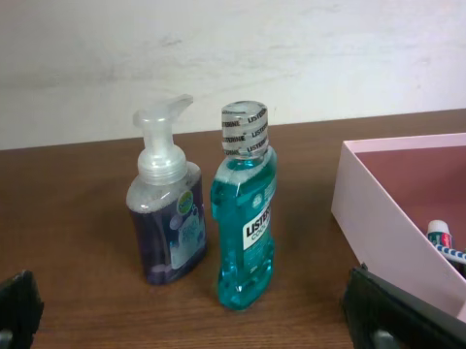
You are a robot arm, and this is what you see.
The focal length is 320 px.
**Question:** In which direction, rightward or leftward from the camera, would a sideways sweep of the blue toothbrush located at (463, 257) bring it into contact with the teal Listerine bottle located at (244, 184)? Answer in JSON.
**Answer:** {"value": "leftward"}

**Question:** Moving from the teal Listerine bottle located at (244, 184) to the blue toothbrush located at (463, 257), does the horizontal pixel coordinate increase? Answer in JSON.
**Answer:** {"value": "yes"}

**Question:** To drag a selection box from the center of the blue toothbrush located at (463, 257) to the center of the teal Listerine bottle located at (244, 184) in top-origin pixel coordinates, would the y displacement be negative or positive? Answer in JSON.
**Answer:** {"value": "negative"}

**Question:** With y measured upward from the image's bottom edge, which of the blue toothbrush located at (463, 257) or the teal Listerine bottle located at (244, 184) comes first when sorting by y descending? Answer in JSON.
**Answer:** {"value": "the teal Listerine bottle"}

